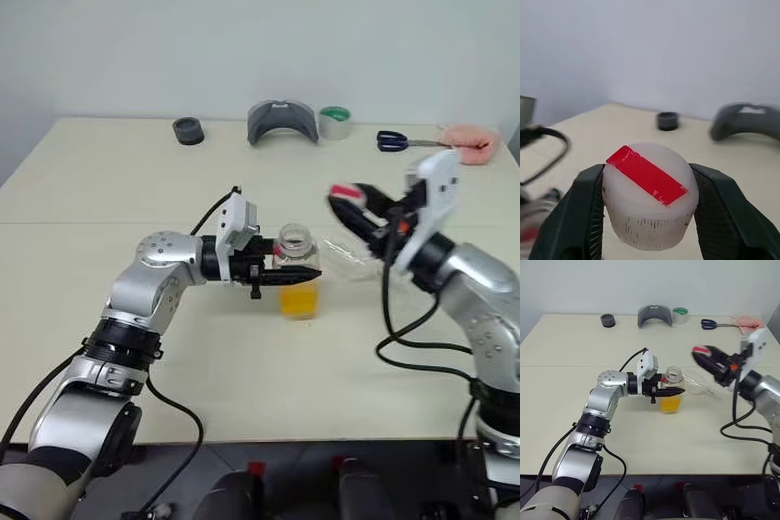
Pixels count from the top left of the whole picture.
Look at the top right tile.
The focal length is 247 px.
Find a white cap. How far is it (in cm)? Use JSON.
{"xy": [649, 195], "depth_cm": 8.0}
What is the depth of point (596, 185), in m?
0.079
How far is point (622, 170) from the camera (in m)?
0.088
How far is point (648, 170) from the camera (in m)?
0.086
